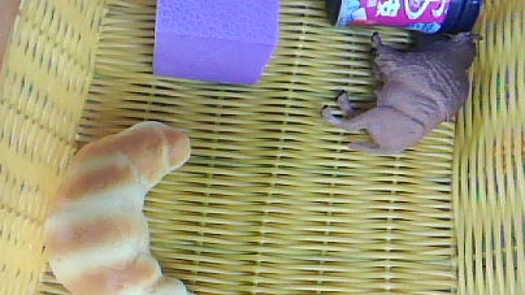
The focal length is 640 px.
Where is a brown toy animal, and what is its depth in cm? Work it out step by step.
Pixel: (421, 81)
Edge pixels: (373, 63), (452, 117)
Apparent span = sqrt((452 - 373)^2 + (117 - 63)^2) = 96 px
Actual span ≈ 5.4 cm
Depth = focal length * actual span / apparent span = 640 * 5.4 / 96 = 36.0 cm
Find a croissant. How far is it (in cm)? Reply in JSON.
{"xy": [100, 259], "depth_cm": 29.6}
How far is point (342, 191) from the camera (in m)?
0.36
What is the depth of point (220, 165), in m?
0.35
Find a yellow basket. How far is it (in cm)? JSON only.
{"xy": [433, 272], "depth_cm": 34.7}
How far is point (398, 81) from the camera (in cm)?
35.1
